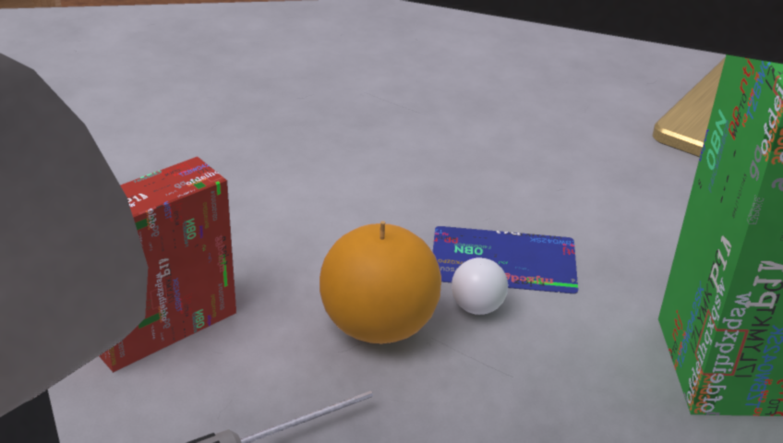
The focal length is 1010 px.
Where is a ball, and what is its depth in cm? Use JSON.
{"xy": [479, 286], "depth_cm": 54.1}
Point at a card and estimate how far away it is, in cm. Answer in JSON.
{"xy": [513, 255], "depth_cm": 60.5}
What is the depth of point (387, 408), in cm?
50.1
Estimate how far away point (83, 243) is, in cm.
26.0
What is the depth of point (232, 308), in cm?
54.9
